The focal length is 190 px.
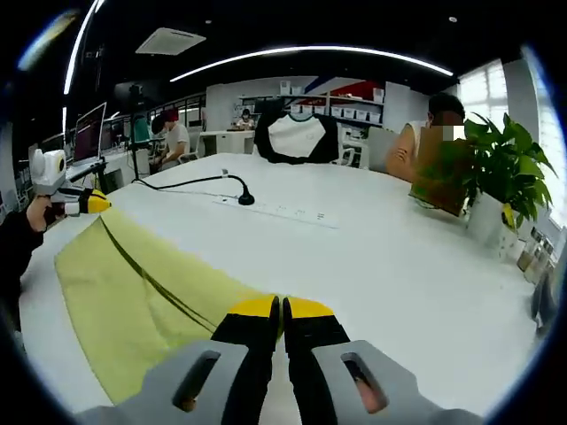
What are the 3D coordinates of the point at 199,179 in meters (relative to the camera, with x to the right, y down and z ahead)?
(-0.276, -0.110, 0.583)

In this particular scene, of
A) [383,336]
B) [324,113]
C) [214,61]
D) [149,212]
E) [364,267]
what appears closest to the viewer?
[383,336]

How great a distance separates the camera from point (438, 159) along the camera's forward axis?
0.425m

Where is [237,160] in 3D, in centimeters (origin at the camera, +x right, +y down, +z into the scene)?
(-21.1, -24.7, 86.4)

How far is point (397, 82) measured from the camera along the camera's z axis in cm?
320.9

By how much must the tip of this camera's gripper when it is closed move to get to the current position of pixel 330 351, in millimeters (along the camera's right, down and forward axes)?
(7, -3, -74)

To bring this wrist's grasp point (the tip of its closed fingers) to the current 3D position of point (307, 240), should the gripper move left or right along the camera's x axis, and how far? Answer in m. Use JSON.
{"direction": "right", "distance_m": 0.032}

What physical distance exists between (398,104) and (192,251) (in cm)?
514.7

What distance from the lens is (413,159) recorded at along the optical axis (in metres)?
0.741

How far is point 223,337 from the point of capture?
62 millimetres

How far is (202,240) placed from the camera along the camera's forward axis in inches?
11.19

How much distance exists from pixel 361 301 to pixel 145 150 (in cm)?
244.6

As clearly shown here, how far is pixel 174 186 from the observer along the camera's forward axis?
515 mm

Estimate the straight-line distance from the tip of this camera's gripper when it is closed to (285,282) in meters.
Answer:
0.094

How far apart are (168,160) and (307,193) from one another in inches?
80.48

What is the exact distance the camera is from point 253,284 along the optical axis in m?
0.211

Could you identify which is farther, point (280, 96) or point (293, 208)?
point (280, 96)

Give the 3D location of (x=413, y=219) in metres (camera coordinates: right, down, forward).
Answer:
(0.328, 0.018, 0.382)

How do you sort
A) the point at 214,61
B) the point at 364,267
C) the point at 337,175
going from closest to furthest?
the point at 364,267 < the point at 337,175 < the point at 214,61

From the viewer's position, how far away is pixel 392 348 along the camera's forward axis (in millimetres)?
125

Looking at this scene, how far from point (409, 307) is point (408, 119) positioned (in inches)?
198.48

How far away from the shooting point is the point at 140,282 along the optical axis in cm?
17.5

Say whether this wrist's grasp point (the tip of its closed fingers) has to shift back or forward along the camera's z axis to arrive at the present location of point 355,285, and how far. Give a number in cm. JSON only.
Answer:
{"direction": "forward", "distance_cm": 8.3}

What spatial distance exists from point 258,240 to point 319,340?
23.9cm

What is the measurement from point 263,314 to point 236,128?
179.20 inches

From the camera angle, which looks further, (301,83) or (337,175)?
(301,83)

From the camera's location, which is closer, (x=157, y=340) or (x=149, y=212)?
(x=157, y=340)
